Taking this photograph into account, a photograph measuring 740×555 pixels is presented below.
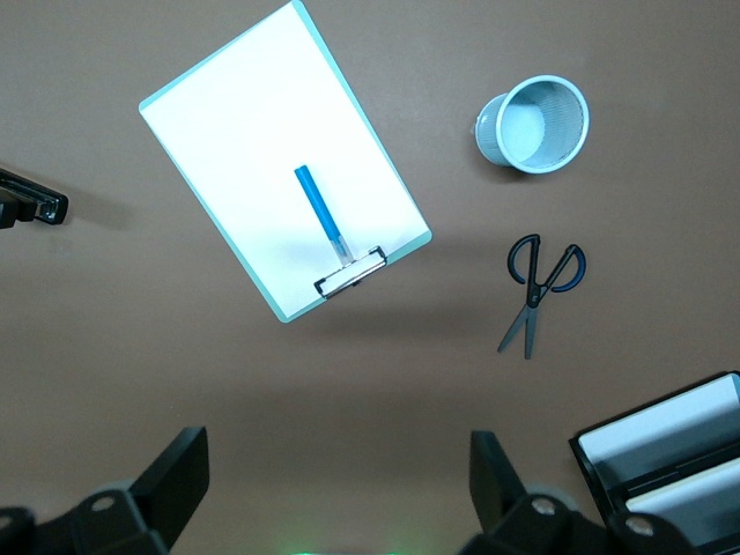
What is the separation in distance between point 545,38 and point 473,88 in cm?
9.4

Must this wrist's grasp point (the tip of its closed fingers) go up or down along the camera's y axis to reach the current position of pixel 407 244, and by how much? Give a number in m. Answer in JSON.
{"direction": "up", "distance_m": 0.103}

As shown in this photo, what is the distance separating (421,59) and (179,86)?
10.90 inches

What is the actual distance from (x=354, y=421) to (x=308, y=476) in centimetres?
11.2

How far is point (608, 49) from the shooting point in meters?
0.50

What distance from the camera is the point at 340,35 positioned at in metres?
0.50

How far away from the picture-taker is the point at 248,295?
570 mm

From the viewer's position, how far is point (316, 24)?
49.4 cm

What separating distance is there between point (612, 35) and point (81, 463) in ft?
2.88

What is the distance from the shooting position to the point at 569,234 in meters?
0.55

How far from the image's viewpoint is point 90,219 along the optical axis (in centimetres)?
54.6

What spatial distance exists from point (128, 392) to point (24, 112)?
0.37m

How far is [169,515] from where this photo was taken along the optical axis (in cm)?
12.1

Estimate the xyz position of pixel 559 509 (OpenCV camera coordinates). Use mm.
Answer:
(43, 53, 103)

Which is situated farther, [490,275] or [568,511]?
[490,275]

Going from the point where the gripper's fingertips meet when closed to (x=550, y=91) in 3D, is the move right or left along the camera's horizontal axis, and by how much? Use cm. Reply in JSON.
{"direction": "right", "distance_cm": 19.1}

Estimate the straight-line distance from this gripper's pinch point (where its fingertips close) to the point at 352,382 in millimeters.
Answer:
443

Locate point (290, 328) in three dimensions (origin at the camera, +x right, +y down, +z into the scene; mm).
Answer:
(-106, 64, 581)

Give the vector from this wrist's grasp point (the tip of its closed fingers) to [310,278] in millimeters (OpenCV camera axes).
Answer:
(-67, -62, 398)

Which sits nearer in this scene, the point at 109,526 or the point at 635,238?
the point at 109,526

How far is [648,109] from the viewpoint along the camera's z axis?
0.52 meters

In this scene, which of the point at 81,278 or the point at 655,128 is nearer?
the point at 655,128

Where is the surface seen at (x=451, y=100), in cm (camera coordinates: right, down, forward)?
(9.0, -20.7, 51.3)

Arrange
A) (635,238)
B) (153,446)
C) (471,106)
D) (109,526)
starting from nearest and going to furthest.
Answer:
(109,526)
(471,106)
(635,238)
(153,446)

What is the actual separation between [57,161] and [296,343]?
362 millimetres

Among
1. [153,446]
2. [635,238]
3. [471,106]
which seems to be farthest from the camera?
[153,446]

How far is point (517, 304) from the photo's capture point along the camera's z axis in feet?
1.88
